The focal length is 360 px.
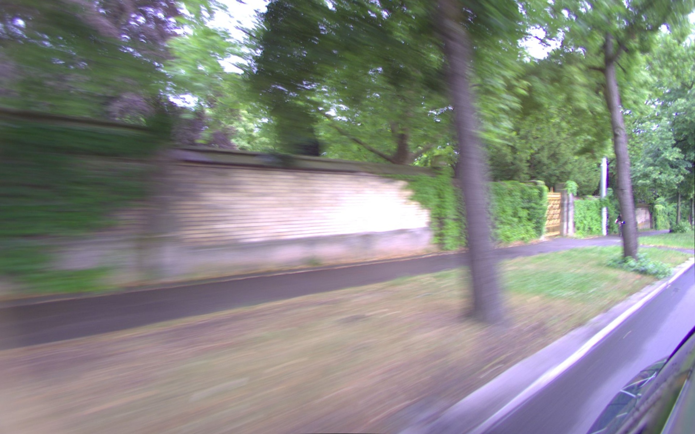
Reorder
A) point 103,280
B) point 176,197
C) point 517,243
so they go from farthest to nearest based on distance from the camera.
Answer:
point 517,243, point 176,197, point 103,280

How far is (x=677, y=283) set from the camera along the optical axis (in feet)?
27.2

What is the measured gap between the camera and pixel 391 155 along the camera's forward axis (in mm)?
14052

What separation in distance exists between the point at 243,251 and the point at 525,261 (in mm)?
7340

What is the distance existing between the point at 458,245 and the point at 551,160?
12.4 m

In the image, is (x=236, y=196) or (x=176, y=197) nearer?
(x=176, y=197)

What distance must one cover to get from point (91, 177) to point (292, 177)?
3.87 meters

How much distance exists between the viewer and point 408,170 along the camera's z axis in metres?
11.0

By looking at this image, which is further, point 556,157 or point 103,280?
point 556,157

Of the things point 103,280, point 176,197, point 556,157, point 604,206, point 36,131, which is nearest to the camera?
point 36,131

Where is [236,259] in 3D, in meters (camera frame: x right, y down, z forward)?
(-2.20, 0.93, 7.43)

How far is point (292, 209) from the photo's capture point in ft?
27.5

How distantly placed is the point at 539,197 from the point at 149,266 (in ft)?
56.2

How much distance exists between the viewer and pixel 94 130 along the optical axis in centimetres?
566

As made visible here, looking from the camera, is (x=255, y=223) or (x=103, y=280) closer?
(x=103, y=280)

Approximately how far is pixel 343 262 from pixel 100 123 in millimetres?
5650

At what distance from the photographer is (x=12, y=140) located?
5.05 meters

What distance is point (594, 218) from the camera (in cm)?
2335

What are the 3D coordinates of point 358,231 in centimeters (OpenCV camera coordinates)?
(44, 49, 984)

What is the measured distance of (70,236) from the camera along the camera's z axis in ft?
18.5

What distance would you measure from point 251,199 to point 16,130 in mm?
3825

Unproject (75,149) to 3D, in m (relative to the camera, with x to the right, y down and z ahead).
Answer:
(-4.16, -0.94, 5.60)

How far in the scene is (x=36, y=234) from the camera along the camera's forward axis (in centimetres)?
538
